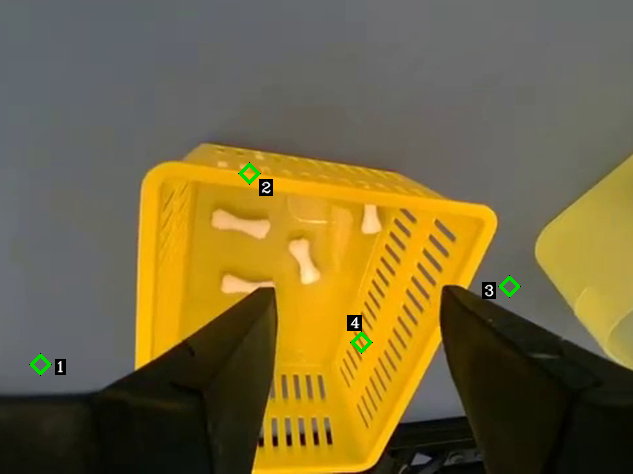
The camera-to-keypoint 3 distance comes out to 24 centimeters.
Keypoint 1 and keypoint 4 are 17 centimeters apart.
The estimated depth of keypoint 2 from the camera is 12 centimeters.
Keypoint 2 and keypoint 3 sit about 18 centimeters from each other.
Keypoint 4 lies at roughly 22 centimeters from the camera.
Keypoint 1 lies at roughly 22 centimeters from the camera.
